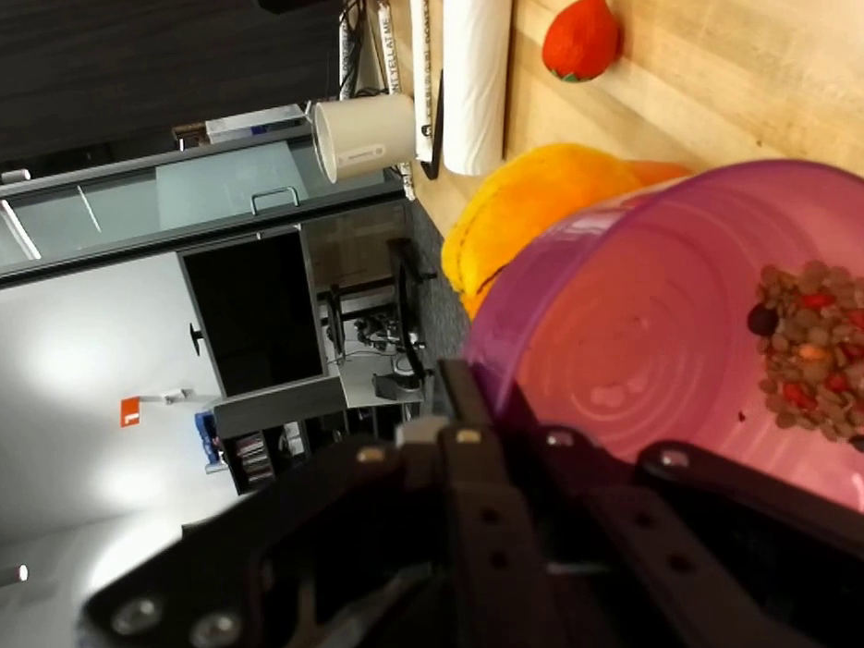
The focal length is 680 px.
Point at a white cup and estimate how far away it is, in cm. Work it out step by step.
Position in the image: (364, 126)
Opposite edges: (314, 144), (414, 130)
Size in the image = √((414 − 314)² + (144 − 130)²) = 101 px
Physical size ≈ 12.6 cm
Depth = focal length × physical size / size in the image = 680 × 12.6 / 101 = 84.8 cm
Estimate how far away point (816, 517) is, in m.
0.10
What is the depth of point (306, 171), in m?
4.40
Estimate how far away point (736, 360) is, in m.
0.20
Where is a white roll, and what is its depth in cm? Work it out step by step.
Position in the image: (462, 160)
Opposite edges: (444, 87), (506, 87)
Size in the image = 506 − 444 = 62 px
Physical size ≈ 5.1 cm
Depth = focal length × physical size / size in the image = 680 × 5.1 / 62 = 55.9 cm
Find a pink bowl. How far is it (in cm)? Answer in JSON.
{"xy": [610, 338], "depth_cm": 19.2}
